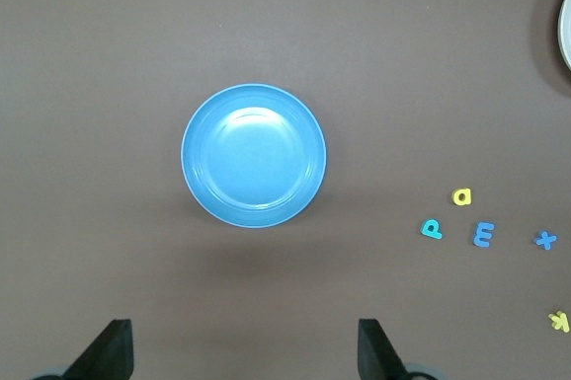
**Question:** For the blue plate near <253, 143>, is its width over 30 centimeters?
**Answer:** No

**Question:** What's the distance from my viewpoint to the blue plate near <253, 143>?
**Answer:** Approx. 54.1 centimeters

